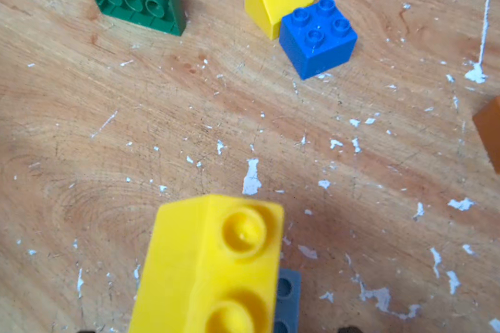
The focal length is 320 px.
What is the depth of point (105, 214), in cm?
17.2
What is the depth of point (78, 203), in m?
0.175
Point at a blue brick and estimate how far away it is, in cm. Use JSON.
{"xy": [317, 32], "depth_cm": 17.8}
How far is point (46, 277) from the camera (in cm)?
16.1
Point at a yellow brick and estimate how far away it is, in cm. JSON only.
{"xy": [202, 320], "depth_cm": 5.8}
